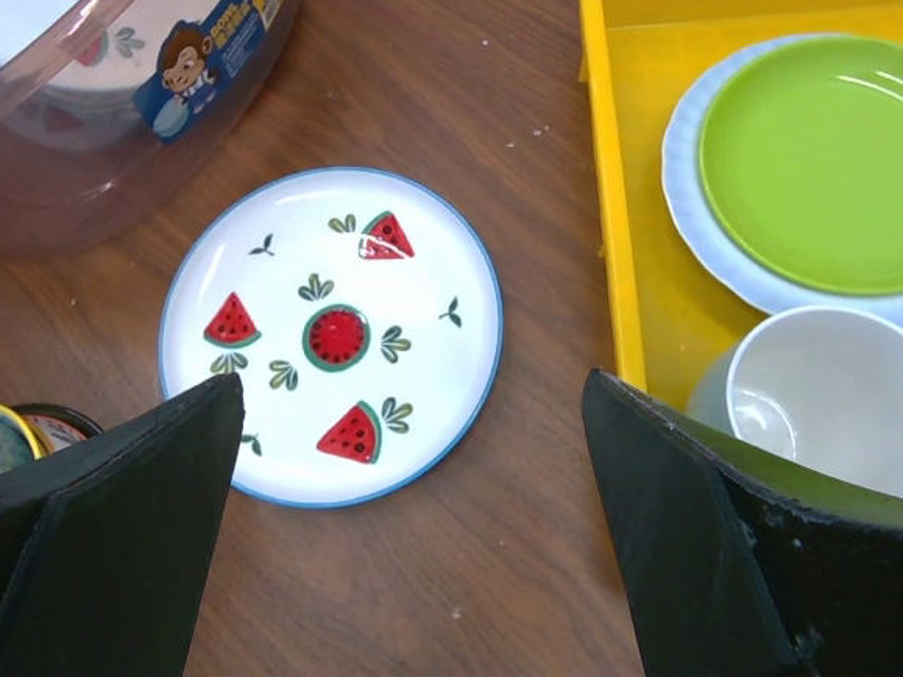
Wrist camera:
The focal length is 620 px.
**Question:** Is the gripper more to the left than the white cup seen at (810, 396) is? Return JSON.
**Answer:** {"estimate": true}

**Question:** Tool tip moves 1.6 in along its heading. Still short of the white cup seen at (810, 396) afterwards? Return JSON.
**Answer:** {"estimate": true}

